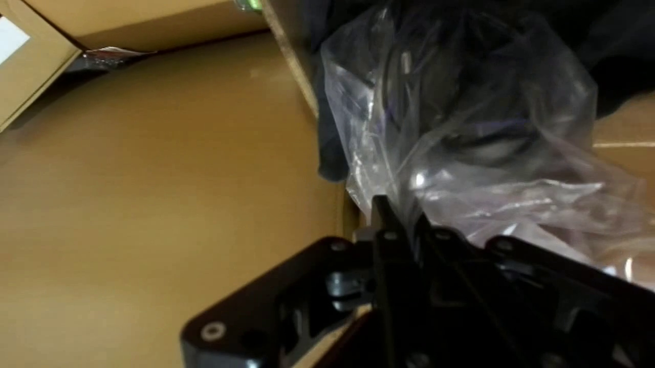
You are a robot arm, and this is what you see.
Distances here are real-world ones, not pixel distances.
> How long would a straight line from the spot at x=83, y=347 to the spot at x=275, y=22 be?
12.1 in
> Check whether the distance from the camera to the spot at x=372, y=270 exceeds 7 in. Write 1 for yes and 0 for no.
0
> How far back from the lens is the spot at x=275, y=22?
9.3 in
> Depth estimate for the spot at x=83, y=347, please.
12.5 in
